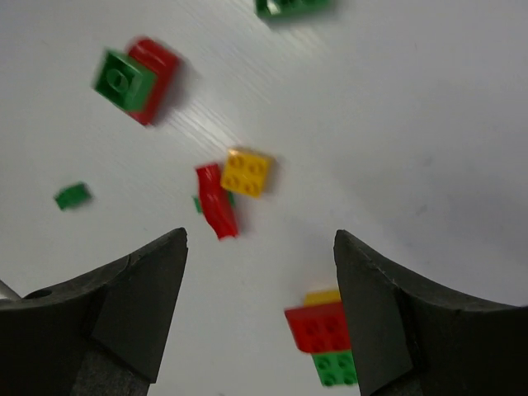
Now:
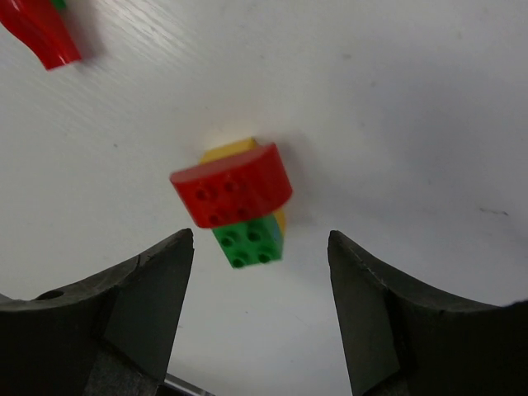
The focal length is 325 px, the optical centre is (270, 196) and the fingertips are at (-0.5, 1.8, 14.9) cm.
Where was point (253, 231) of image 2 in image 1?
[342, 361]
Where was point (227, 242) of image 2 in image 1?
[321, 366]
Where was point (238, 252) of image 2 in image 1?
[328, 374]
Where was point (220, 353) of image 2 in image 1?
out of view
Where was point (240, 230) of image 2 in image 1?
[332, 358]
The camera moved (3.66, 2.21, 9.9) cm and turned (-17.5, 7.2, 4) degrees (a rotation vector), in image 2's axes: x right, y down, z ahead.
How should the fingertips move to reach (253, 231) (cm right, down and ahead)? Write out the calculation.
Match in image 1: (342, 361)
Lens distortion: small
Corrected for the turn = (342, 361) rotated by (17.5, -7.2, -4) degrees = (302, 245)
Shift in x = 302 - 253 = 49 px
Pixels from centre = 302 - 270 = 32 px
Depth = (focal length * move right - pixels from centre * move ahead) / shift = (325 * 3.66 - 32 * 9.9) / 49 = (1189.5 - 316.8) / 49 = 872.7 / 49 = 17.8 cm
Right of the camera = (x - centre x) * depth / focal length = (253 - 270) * 17.8 / 325 = -0.9 cm
Down from the camera = (y - centre y) * depth / focal length = (231 - 196) * 17.8 / 325 = 1.9 cm
From the fingertips = (right, down, depth) - fingertips = (-0.9, 1.9, 17.8) - (-0.5, 1.8, 14.9) = (-0.4, 0.1, 2.9) cm
Between the fingers? no
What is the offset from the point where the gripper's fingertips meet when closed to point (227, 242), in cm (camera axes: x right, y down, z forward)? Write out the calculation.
Match in image 1: (321, 366)
Lens distortion: small
Corrected for the turn = (321, 366) rotated by (17.5, -7.2, -4) degrees = (284, 251)
Shift in x = 284 - 227 = 57 px
Pixels from centre = 284 - 270 = 14 px
Depth = (focal length * move right - pixels from centre * move ahead) / shift = (325 * 3.66 - 14 * 9.9) / 57 = (1189.5 - 138.6) / 57 = 1050.9 / 57 = 18.4 cm
Right of the camera = (x - centre x) * depth / focal length = (227 - 270) * 18.4 / 325 = -2.4 cm
Down from the camera = (y - centre y) * depth / focal length = (242 - 196) * 18.4 / 325 = 2.6 cm
From the fingertips = (right, down, depth) - fingertips = (-2.4, 2.6, 18.4) - (-0.5, 1.8, 14.9) = (-1.9, 0.8, 3.5) cm
Between the fingers? no
